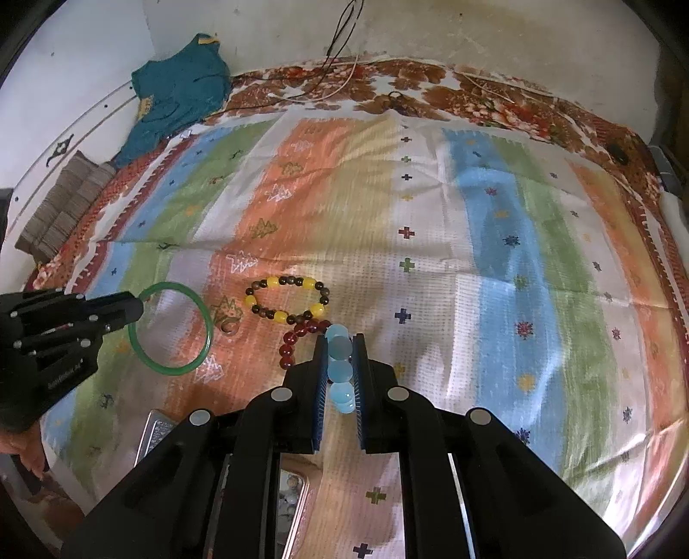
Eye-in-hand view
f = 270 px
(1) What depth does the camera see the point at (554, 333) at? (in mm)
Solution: Depth: 227 millimeters.
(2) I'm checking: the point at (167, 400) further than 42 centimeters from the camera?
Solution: No.
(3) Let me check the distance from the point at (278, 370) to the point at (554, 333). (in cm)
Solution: ~30.4 centimeters
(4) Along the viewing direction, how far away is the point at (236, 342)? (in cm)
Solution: The camera is 25.7 centimeters from the point at (236, 342).
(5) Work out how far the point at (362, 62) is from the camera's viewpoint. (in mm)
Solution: The point at (362, 62) sits about 631 millimeters away.
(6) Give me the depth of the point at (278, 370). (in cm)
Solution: 23.9 centimeters or so.
